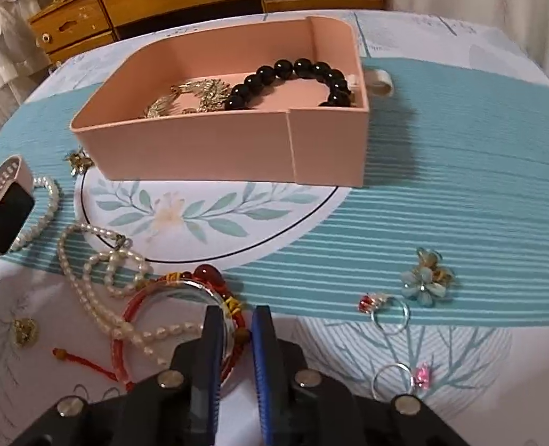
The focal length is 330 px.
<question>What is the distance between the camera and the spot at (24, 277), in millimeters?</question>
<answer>161 millimeters</answer>
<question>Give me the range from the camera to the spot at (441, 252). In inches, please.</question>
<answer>5.5 inches</answer>
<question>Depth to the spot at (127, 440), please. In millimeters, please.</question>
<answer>46 millimeters</answer>
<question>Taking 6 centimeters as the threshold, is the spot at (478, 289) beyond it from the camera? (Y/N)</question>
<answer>Y</answer>
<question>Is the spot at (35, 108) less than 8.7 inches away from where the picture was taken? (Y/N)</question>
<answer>N</answer>
